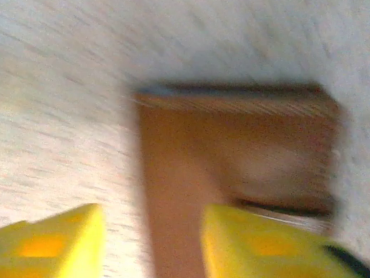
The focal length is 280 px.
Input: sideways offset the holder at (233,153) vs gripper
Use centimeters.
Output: That's 3.4 centimeters right.
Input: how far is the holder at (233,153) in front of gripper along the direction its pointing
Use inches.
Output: About 1.2 inches.
